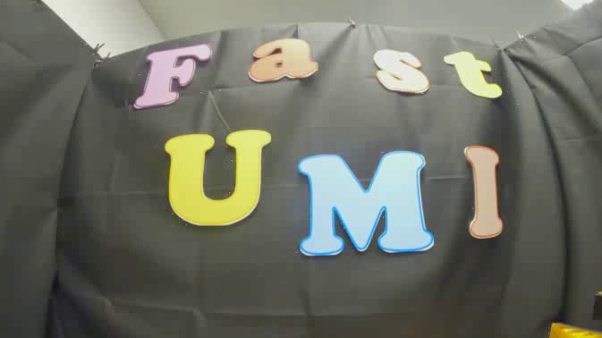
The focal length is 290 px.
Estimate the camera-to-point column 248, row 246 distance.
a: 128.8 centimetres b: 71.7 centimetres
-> b
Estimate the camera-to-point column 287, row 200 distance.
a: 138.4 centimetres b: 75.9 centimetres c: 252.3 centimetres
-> b
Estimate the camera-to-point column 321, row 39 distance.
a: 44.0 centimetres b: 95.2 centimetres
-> b
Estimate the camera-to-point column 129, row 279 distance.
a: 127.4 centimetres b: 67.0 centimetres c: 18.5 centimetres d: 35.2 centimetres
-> b
